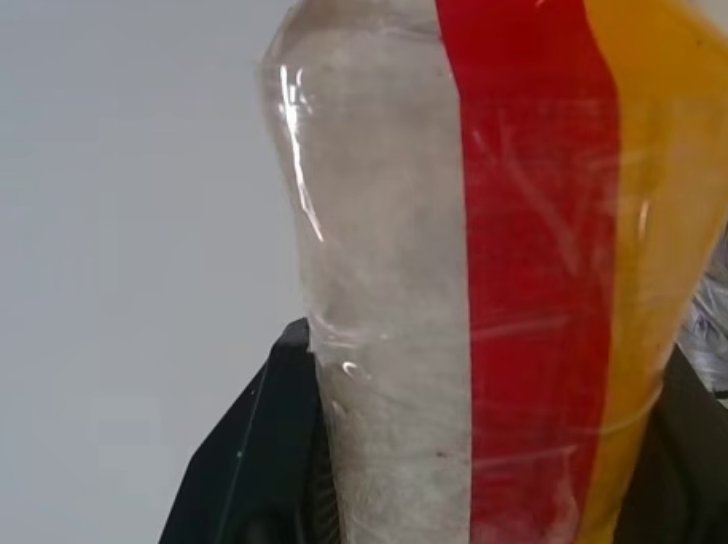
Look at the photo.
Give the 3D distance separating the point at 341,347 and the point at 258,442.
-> 1.3cm
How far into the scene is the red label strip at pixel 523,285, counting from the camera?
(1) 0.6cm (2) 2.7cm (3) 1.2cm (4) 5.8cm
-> (4) 5.8cm
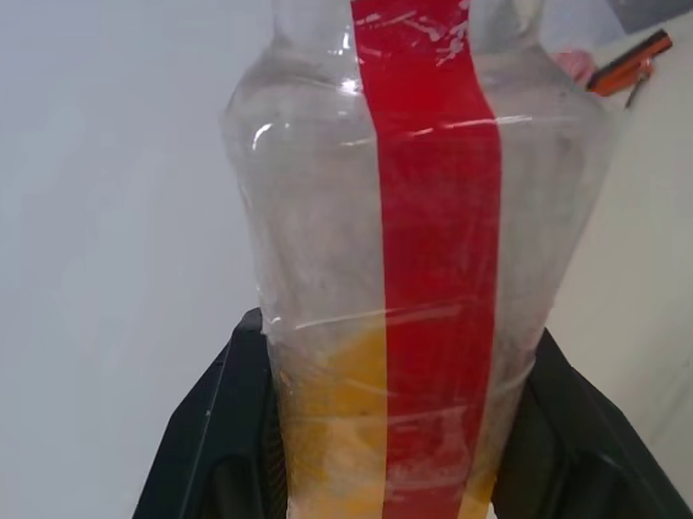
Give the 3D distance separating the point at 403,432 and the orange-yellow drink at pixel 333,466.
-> 1.2cm
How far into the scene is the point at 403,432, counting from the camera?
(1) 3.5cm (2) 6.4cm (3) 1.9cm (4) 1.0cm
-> (2) 6.4cm
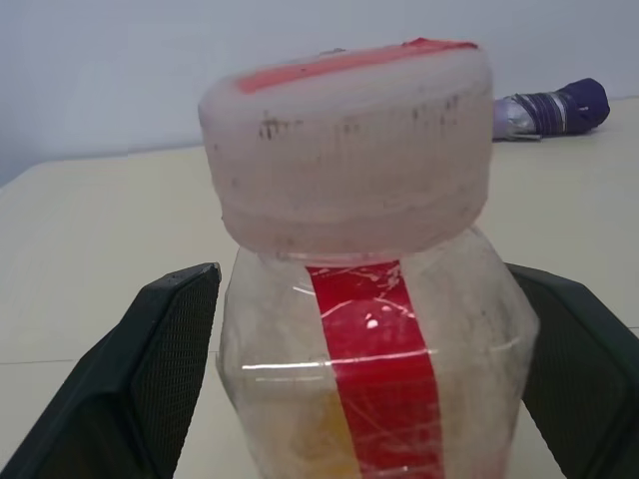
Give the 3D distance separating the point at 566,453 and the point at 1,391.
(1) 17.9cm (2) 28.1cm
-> (2) 28.1cm
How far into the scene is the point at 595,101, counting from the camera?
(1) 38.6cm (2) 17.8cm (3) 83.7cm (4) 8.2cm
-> (1) 38.6cm
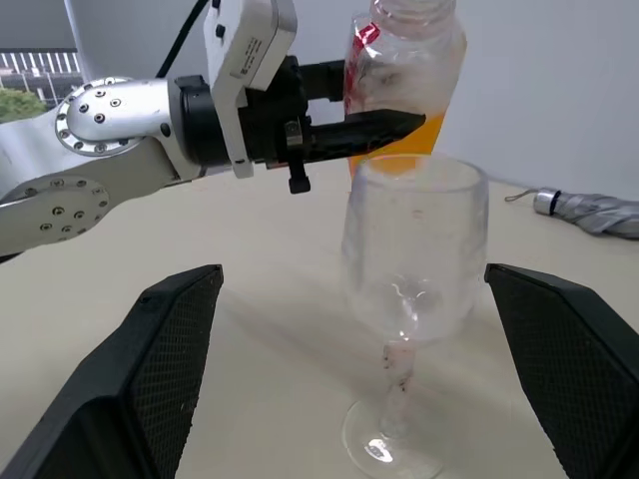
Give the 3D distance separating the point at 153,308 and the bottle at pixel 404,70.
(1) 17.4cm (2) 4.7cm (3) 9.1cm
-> (1) 17.4cm
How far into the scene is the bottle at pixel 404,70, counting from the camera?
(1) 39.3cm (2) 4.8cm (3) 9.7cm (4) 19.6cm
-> (4) 19.6cm
